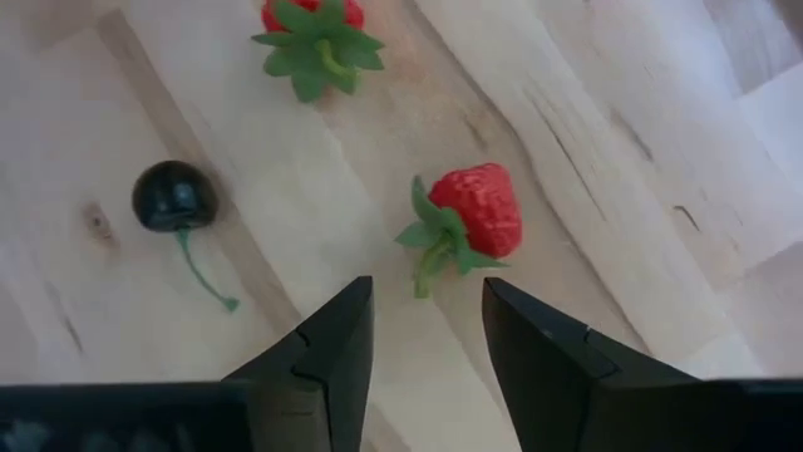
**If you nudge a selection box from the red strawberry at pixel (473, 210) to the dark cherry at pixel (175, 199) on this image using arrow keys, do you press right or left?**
left

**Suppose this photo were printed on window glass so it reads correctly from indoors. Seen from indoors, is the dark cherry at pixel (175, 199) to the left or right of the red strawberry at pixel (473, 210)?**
left

